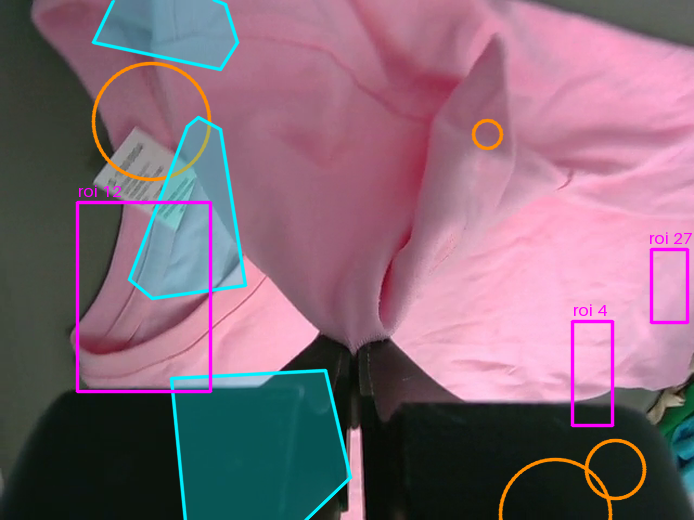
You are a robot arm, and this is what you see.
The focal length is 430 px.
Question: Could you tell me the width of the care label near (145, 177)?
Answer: Approx. 1.5in.

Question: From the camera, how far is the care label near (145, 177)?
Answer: Approx. 7.5in.

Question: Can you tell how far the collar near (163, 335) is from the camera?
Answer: Approx. 9.4in.

